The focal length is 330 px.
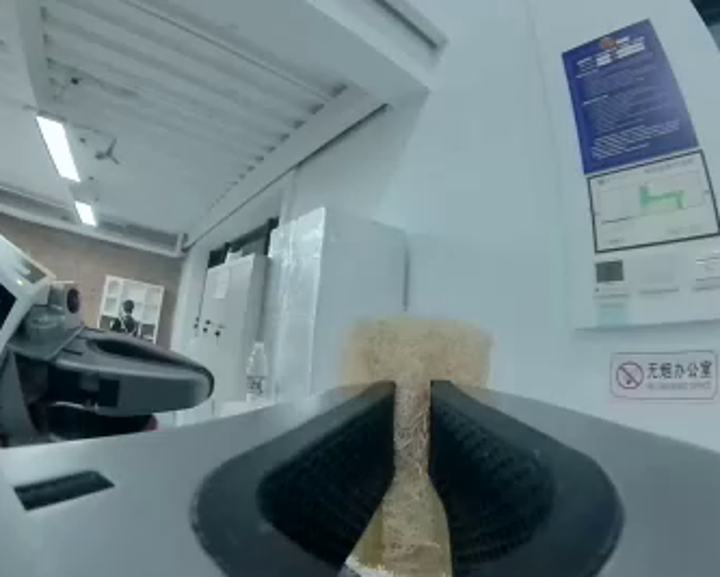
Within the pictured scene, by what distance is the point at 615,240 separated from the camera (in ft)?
2.093

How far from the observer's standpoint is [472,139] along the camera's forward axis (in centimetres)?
106.3

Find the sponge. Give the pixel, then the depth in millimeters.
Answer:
[414, 416], 116 millimeters

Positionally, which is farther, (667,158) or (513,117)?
(513,117)

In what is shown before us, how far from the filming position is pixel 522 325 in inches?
33.92

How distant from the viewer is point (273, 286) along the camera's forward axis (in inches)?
49.24

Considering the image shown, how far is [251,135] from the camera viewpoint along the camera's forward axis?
2302 millimetres

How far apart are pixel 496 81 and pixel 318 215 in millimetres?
836

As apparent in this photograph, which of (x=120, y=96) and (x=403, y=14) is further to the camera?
(x=120, y=96)

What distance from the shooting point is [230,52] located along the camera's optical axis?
1.468 meters

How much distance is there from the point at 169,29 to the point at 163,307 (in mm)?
5070

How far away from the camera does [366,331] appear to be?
5.08 inches

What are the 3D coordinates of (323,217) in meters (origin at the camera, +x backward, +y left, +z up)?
(-1.030, 0.120, 0.224)

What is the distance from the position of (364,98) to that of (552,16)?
105.5cm

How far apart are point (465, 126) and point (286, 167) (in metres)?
1.555

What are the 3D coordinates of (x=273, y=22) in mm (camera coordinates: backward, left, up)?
(-1007, 376, 1002)

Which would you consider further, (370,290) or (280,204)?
(280,204)

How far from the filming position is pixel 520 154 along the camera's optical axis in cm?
90.0
